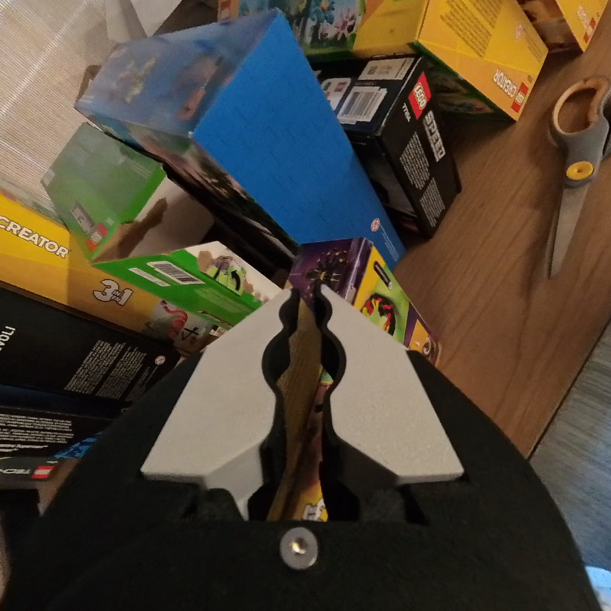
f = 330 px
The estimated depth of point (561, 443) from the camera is 1092 mm.
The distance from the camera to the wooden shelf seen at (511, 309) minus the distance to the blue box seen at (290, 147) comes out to 62 mm.
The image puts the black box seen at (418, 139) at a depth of 244 mm.
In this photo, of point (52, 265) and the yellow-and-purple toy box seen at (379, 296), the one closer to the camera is the yellow-and-purple toy box seen at (379, 296).
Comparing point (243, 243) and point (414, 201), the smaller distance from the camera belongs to point (414, 201).
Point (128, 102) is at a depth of 230 mm.
